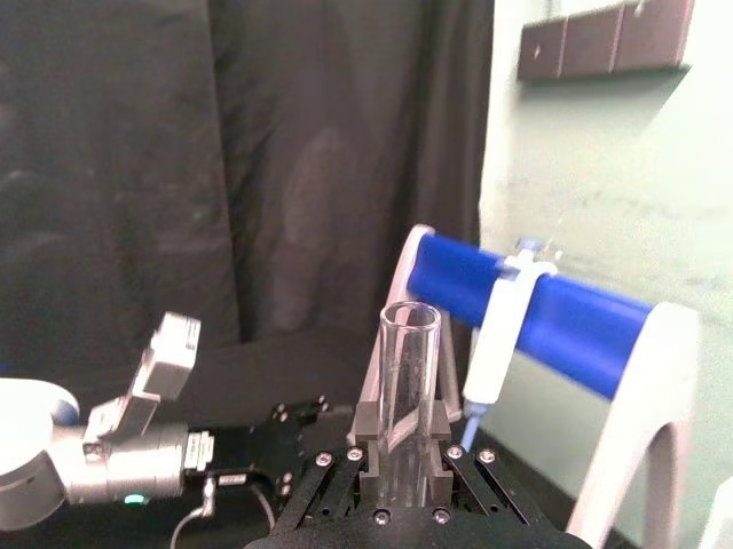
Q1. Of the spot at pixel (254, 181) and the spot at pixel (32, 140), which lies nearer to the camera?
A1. the spot at pixel (32, 140)

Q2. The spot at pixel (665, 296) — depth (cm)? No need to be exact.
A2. 67 cm

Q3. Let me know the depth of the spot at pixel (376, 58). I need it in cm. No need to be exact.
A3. 77 cm

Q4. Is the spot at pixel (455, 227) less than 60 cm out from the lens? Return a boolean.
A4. false

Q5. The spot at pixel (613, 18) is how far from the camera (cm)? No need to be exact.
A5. 63 cm

